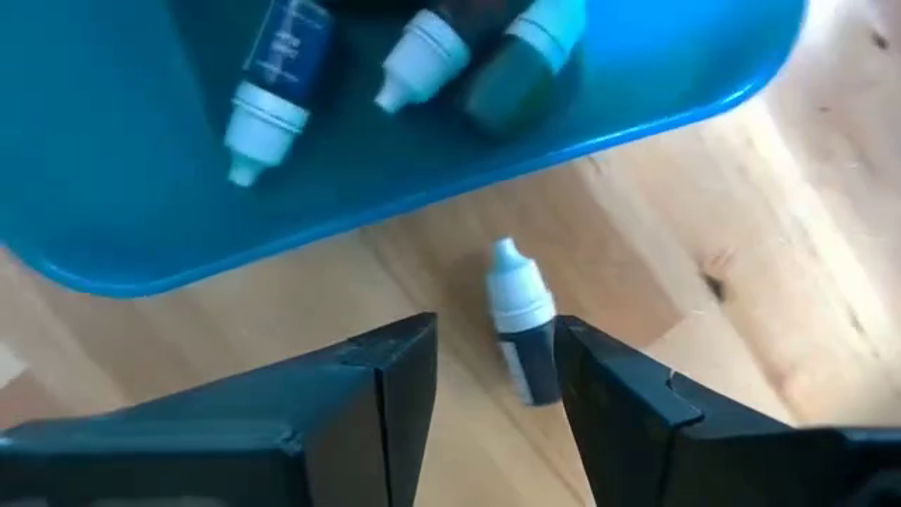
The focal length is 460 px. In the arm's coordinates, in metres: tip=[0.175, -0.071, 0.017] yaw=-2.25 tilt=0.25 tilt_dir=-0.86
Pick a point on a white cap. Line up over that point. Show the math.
White cap: at (521, 292)
Spot straight below the gripper: (491, 308)
Error right in the picture: about 0.008 m
Error up in the picture: about 0.005 m
Picture right, in the arm's axes = (cos(yaw), sin(yaw)) = (cos(-2.25), sin(-2.25)) = (-0.628, -0.778)
Picture up, in the arm's axes = (-sin(yaw), cos(yaw)) = (0.778, -0.628)
Move = error right * picture right + error up * picture up = 0.008 * (-0.628, -0.778) + 0.005 * (0.778, -0.628) = (-0.001, -0.009) m
New position = tip + move = (0.175, -0.071) + (-0.001, -0.009) = (0.174, -0.080) m
Length of the move = sqrt((-0.001)^2 + (-0.009)^2) = 0.009 m
Lined up already (within 0.02 m)? 0.009 < 0.02, so yes
